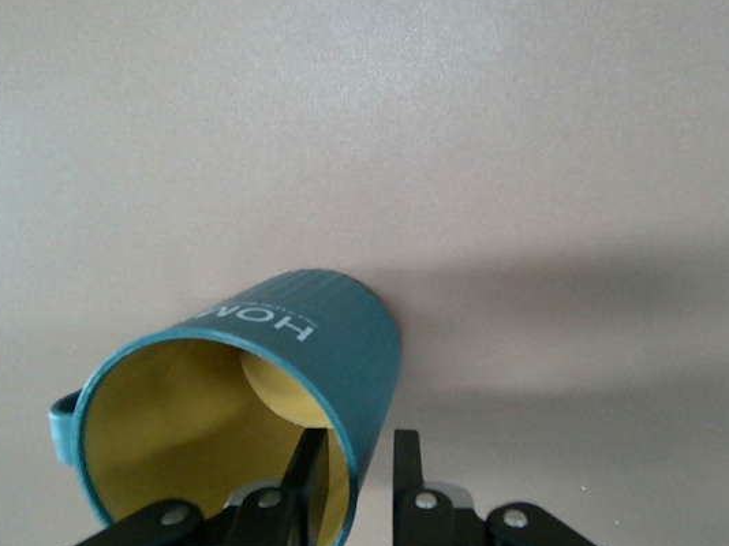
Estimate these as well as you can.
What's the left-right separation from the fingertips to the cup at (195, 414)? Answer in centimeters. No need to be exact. 7cm left
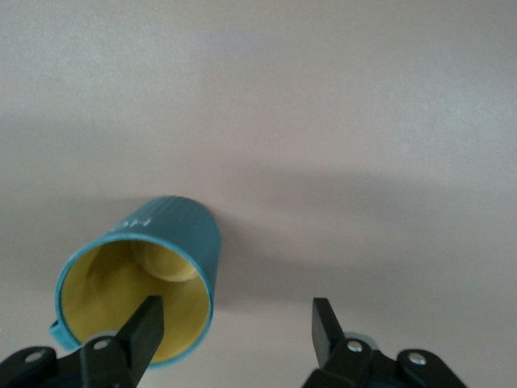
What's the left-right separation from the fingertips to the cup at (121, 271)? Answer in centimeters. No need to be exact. 9cm left
